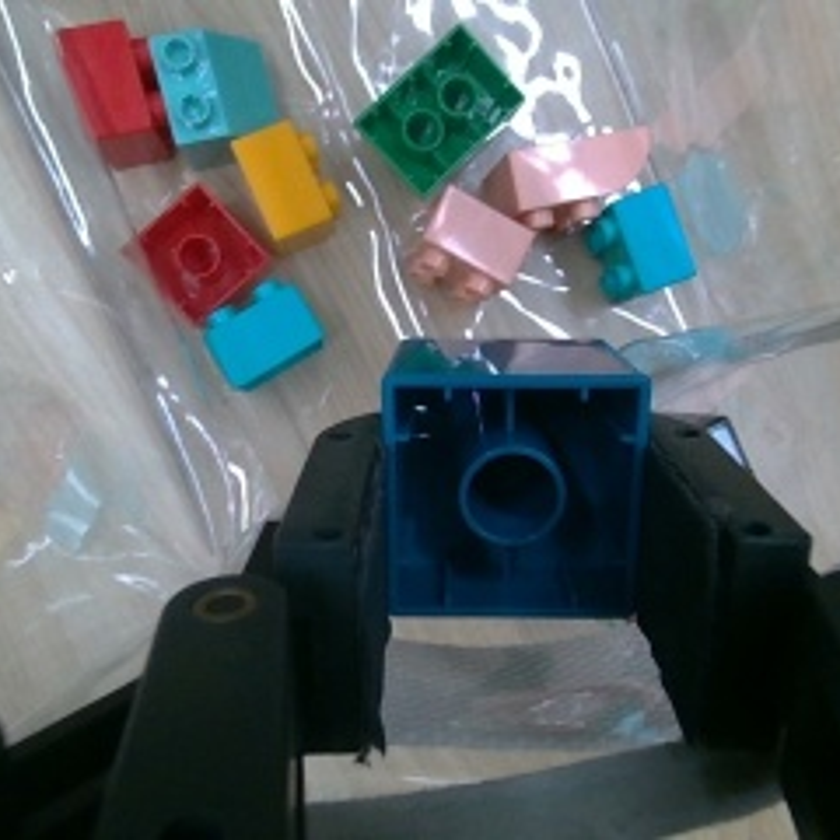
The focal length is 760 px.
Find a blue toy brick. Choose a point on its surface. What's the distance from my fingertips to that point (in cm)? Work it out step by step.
Where the fingertips would meet: pixel (503, 465), depth ≈ 11.2 cm
Blue toy brick: pixel (267, 334), depth ≈ 22.8 cm
Ahead = object depth - fingertip depth = 22.8 - 11.2 = 11.6 cm
Right of the fingertips ≈ -6.1 cm
Down from the fingertips ≈ -3.2 cm
Total distance = √(ahead² + right² + down²) = √(11.6² + (-6.1)² + (-3.2)²) = 13.5 cm
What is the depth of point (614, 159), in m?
0.241
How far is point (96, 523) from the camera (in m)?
0.253
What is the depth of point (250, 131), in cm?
23.3
